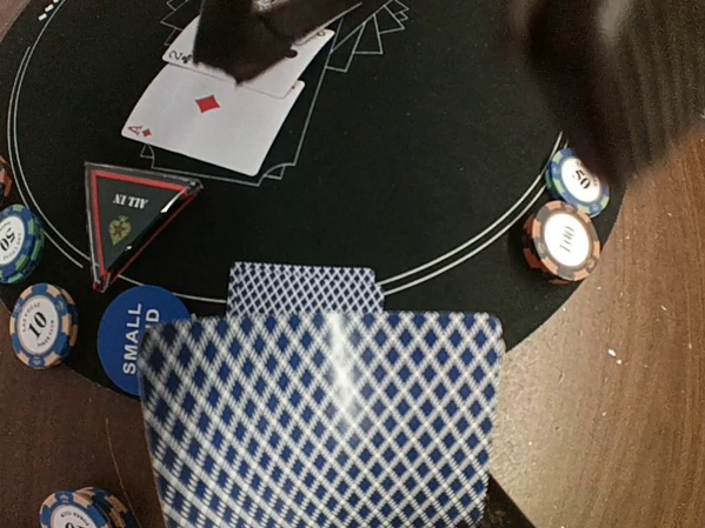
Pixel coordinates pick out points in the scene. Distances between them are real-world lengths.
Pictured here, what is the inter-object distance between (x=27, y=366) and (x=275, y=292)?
13.9 centimetres

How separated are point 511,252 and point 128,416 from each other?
193 mm

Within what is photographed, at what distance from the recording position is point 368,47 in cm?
20.6

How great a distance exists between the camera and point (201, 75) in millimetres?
193

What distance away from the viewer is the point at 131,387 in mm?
147

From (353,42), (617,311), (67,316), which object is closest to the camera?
(67,316)

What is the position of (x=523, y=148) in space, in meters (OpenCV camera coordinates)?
(0.092, -0.063, 0.195)

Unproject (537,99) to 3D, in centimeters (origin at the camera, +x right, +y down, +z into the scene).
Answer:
(11.0, -9.9, 20.5)

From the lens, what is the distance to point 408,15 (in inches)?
8.52

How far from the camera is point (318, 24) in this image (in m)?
0.085

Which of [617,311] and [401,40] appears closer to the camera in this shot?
[617,311]

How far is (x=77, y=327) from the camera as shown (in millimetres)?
153

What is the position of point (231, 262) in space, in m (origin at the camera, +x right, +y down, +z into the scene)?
(-0.053, -0.001, 0.168)

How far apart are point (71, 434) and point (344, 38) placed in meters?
0.256

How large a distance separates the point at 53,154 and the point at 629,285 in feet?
1.091

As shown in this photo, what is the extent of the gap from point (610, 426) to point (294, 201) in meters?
0.194

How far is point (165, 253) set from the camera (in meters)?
0.167

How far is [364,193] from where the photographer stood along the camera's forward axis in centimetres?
18.1

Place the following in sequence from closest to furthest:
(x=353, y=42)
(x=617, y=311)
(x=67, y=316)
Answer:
(x=67, y=316)
(x=617, y=311)
(x=353, y=42)

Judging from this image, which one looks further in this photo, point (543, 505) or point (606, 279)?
point (606, 279)

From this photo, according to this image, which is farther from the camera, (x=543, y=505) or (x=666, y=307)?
(x=666, y=307)

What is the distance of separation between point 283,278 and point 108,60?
18.6cm

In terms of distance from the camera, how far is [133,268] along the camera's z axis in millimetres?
164
